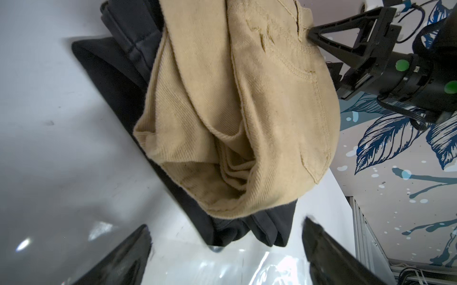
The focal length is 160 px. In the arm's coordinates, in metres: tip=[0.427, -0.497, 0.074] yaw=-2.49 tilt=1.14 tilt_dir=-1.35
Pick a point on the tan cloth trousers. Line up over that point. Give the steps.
Tan cloth trousers: pixel (237, 127)
Spot straight below the gripper: (183, 231)
Error right in the image ≈ 0.000 m
Error up in the image ≈ 0.062 m
Image right, in the arm's axes = (cos(yaw), sin(yaw)) = (cos(-2.49), sin(-2.49)) = (-0.795, -0.606)
Image up, in the arm's axes = (-sin(yaw), cos(yaw)) = (0.606, -0.795)
Move = error right × image right + error up × image up = 0.000 × (-0.795, -0.606) + 0.062 × (0.606, -0.795) = (0.038, -0.049) m
New position = tip + move = (0.427, -0.497) + (0.038, -0.049) = (0.465, -0.546) m
Distance to move = √(0.038² + (-0.049)²) = 0.062 m
Lined up before moving (within 0.02 m)? 0.062 ≥ 0.02, so no
